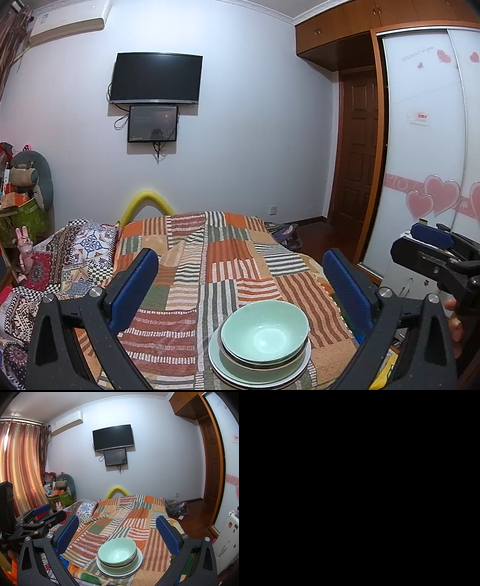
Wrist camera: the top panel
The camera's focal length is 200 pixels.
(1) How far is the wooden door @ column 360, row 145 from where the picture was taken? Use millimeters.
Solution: roughly 1890 millimeters
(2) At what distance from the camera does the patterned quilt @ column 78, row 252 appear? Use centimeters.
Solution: roughly 59.3 centimeters
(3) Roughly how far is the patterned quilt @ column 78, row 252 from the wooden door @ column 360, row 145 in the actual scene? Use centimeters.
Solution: roughly 250.7 centimeters
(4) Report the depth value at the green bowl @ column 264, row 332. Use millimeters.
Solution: roughly 306 millimeters
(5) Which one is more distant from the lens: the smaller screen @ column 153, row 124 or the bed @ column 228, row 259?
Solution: the smaller screen
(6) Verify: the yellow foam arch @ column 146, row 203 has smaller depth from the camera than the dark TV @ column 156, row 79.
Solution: no
